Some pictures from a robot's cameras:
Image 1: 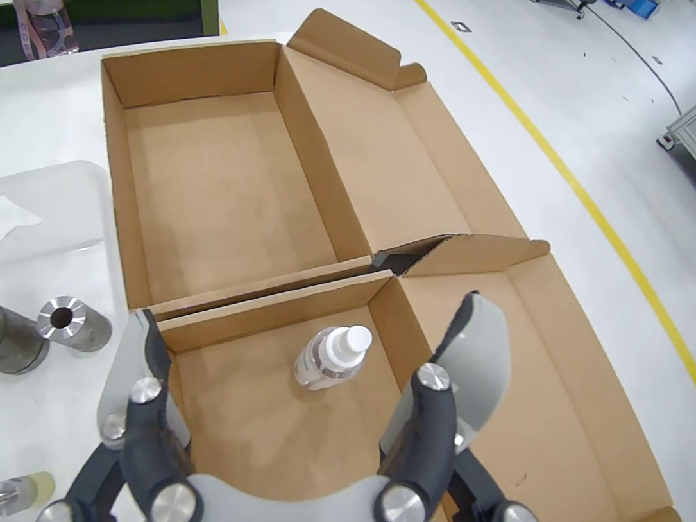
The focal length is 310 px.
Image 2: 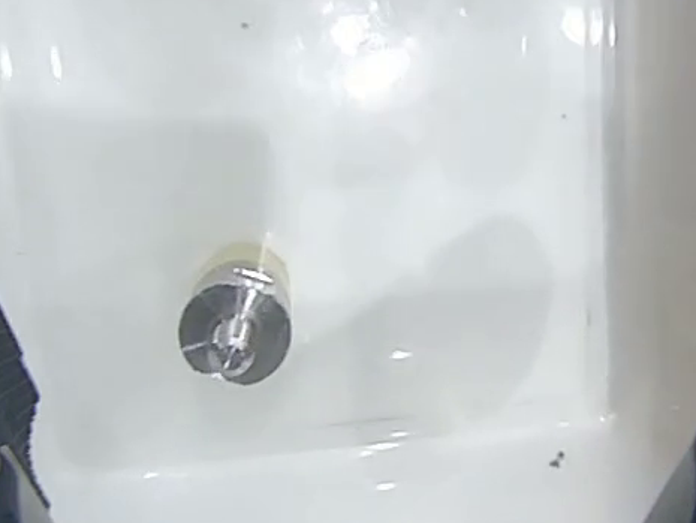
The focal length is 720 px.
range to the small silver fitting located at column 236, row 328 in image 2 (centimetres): 15
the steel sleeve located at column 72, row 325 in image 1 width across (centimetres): 4
